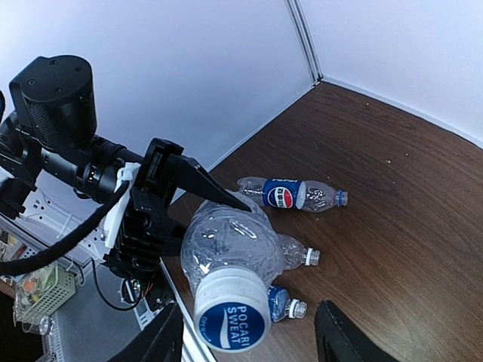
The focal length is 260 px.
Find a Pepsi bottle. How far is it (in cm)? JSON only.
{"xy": [312, 196], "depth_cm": 48.0}
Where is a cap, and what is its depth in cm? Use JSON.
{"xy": [232, 312], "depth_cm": 8.6}
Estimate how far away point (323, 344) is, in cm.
8.0
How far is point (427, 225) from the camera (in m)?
0.381
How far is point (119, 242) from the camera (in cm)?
13.6
